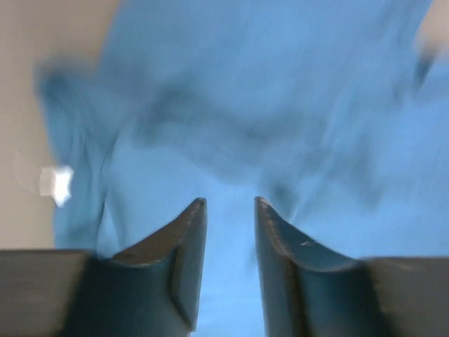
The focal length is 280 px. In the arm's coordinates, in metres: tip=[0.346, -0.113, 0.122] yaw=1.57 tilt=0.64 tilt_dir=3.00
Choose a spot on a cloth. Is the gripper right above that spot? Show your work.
Cloth: pixel (307, 105)
Where the gripper would land: (220, 164)
Offset right in the image ≈ 0.073 m
Offset up in the image ≈ 0.050 m
Image right, in the arm's axes = (cos(yaw), sin(yaw)) = (cos(1.57), sin(1.57)) = (0.001, 1.000)
Image up, in the arm's axes = (-sin(yaw), cos(yaw)) = (-1.000, 0.001)
Move = offset right · image right + offset up · image up = 0.073 · (0.001, 1.000) + 0.050 · (-1.000, 0.001) = (-0.050, 0.073) m
Goal = tip + move = (0.346, -0.113) + (-0.050, 0.073) = (0.296, -0.040) m
Distance to move = √((-0.050)² + 0.073²) = 0.088 m
Lined up (within 0.02 m)? 0.088 ≥ 0.02, so no
